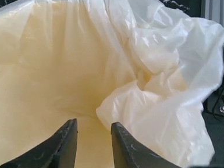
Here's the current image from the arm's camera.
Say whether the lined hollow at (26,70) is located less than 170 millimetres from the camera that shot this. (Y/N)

N

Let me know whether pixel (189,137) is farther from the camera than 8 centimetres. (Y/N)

Y

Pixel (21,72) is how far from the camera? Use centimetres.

About 29.4 centimetres

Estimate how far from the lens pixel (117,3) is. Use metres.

About 0.230 metres

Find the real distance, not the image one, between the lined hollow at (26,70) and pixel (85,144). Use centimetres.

About 18.5 centimetres

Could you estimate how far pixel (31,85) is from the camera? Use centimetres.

About 32.7 centimetres

